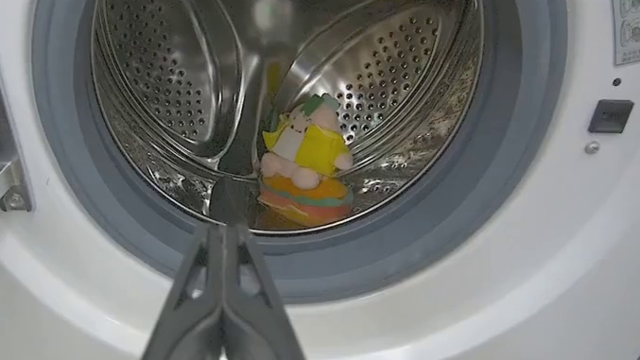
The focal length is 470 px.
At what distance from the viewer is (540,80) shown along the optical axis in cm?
31.7

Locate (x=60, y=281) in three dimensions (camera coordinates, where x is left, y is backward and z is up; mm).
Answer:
(217, -353, -85)

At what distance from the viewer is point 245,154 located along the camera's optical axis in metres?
0.730

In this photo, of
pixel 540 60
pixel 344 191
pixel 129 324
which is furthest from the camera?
pixel 344 191

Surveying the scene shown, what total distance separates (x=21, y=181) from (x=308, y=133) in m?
0.381

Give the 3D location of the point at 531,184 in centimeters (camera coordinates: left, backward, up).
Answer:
(-14.6, -35.8, -0.4)

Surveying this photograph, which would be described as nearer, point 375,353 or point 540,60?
point 540,60

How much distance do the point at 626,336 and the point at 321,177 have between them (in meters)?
0.348

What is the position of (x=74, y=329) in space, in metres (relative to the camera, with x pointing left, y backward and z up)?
(0.207, -0.356, -0.127)

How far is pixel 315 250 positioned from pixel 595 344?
0.239 metres

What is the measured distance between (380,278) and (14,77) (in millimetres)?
305

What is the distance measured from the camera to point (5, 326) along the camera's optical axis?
0.349m

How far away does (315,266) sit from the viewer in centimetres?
39.8

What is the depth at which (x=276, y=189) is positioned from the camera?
2.141ft

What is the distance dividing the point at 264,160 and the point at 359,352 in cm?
33.6

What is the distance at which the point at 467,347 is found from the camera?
40.2 centimetres

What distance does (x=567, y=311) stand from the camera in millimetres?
389

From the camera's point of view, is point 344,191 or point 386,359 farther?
point 344,191

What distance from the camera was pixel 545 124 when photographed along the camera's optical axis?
332mm

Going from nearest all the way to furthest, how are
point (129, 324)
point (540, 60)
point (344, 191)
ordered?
point (540, 60) → point (129, 324) → point (344, 191)

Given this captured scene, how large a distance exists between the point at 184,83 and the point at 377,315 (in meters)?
0.450

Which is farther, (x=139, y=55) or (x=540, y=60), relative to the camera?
(x=139, y=55)

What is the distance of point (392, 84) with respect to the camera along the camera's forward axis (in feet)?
2.365
